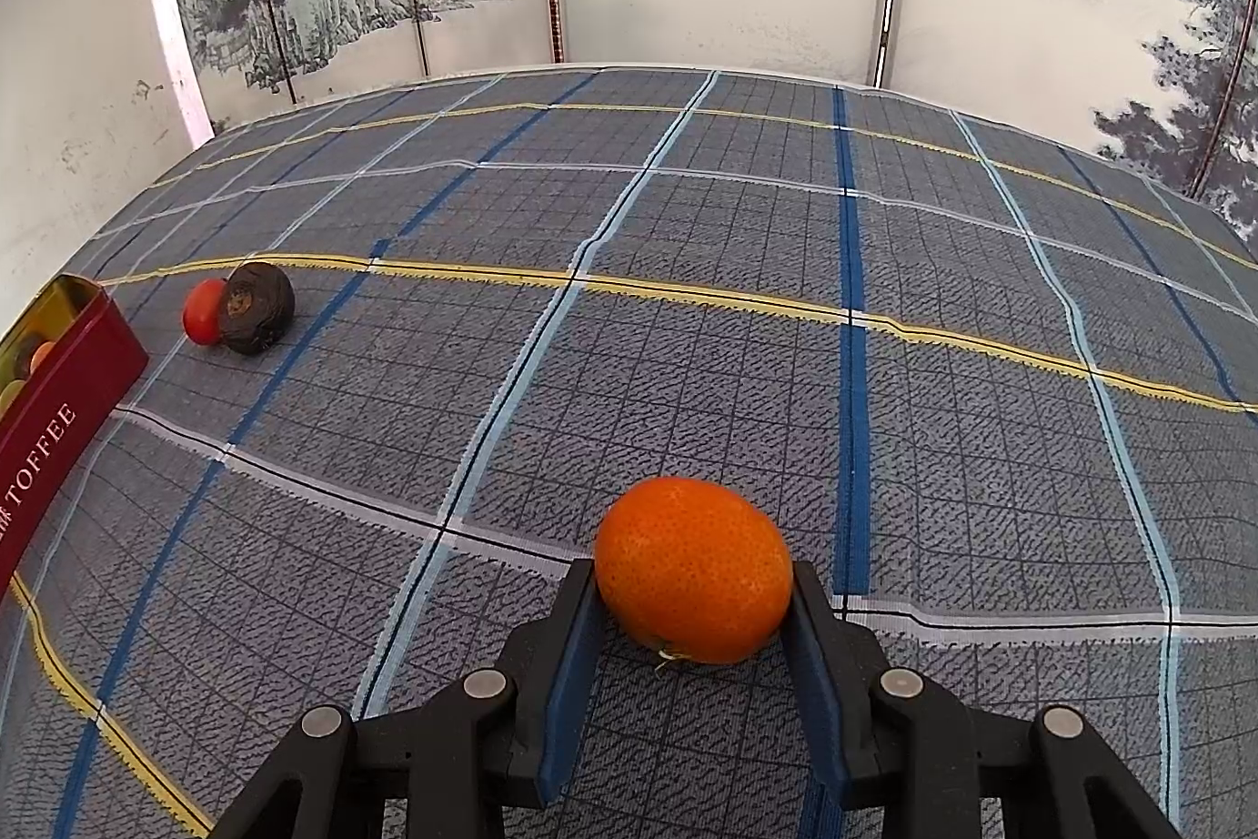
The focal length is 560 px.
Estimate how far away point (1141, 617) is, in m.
0.12
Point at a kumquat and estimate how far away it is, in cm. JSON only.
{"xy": [695, 571], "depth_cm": 9.5}
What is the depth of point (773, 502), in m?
0.14
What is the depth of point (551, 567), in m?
0.13
